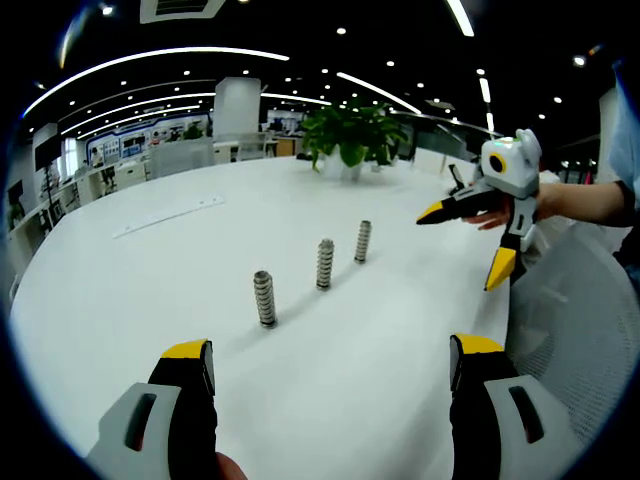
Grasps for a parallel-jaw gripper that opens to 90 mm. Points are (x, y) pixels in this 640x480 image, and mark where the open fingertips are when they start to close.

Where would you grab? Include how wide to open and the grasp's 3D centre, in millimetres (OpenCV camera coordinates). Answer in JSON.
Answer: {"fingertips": [[305, 257], [346, 276]], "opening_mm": 53, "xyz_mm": [-5, 24, 226]}

